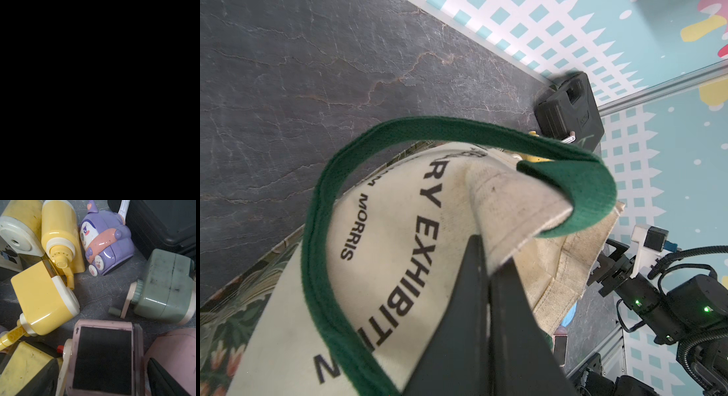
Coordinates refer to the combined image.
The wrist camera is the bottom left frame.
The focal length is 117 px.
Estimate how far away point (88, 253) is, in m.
0.167
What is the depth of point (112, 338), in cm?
9.4
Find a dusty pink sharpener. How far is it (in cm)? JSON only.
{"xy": [103, 358], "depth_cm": 9.0}
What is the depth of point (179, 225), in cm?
16.3
